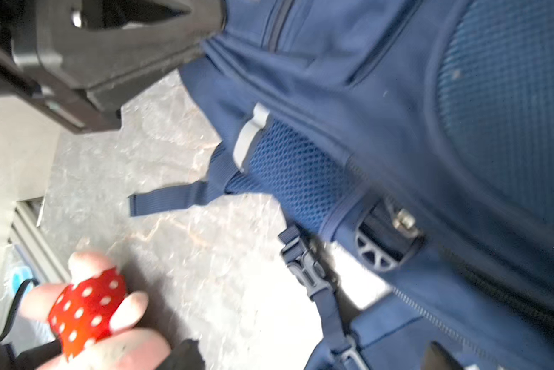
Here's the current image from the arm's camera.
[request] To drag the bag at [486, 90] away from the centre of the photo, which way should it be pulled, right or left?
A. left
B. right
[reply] B
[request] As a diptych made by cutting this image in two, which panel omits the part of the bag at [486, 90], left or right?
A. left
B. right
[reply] A
